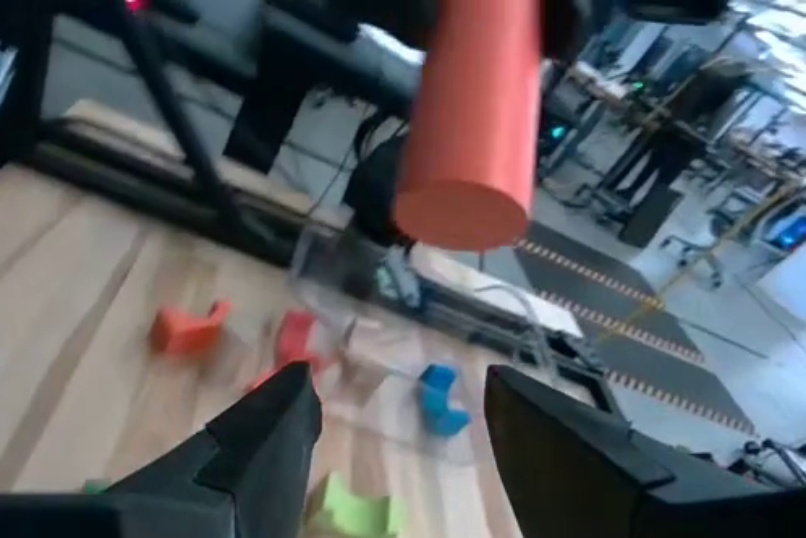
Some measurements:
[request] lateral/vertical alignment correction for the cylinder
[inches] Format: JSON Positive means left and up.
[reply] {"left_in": -0.6, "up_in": 2.1}
